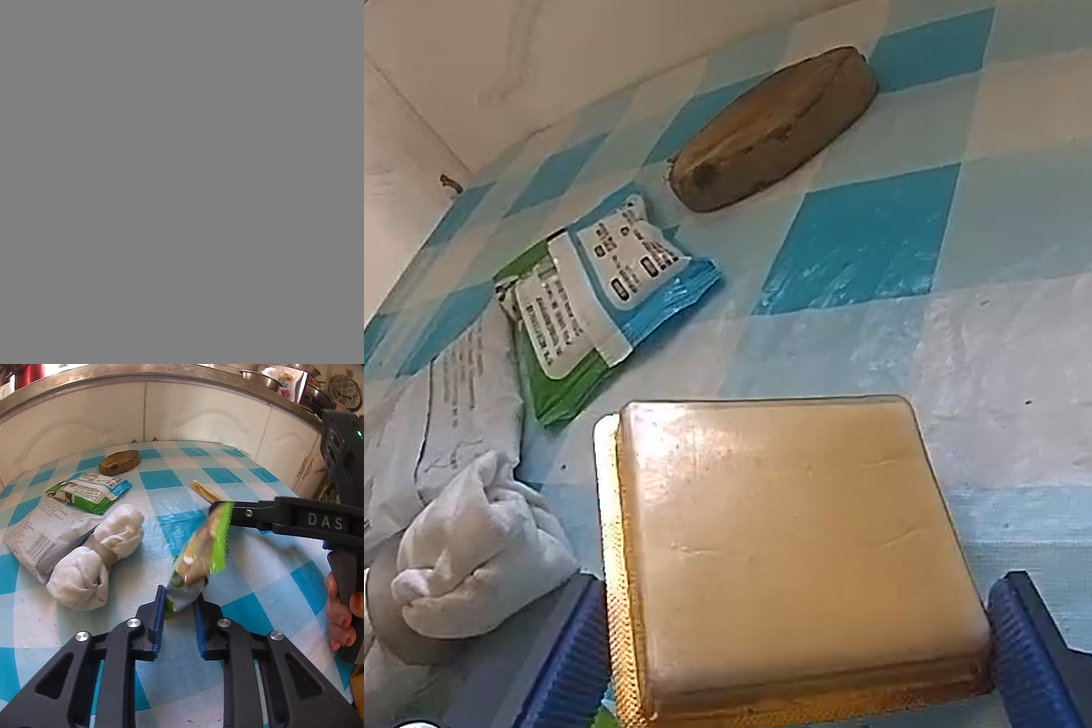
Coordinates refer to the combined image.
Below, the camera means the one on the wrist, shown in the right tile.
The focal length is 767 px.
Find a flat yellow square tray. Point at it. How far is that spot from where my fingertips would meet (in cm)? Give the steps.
Where the fingertips would meet: pixel (814, 608), depth ≈ 12.9 cm
Flat yellow square tray: pixel (793, 544), depth ≈ 11.9 cm
Ahead = object depth − fingertip depth = 11.9 − 12.9 = -1.0 cm
Right of the fingertips ≈ -0.3 cm
Down from the fingertips ≈ -1.3 cm
Distance = √(ahead² + right² + down²) = √((-1.0)² + (-0.3)² + (-1.3)²) = 1.7 cm
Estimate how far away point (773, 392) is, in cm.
19.6
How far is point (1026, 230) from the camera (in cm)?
18.8
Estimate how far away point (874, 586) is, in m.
0.115
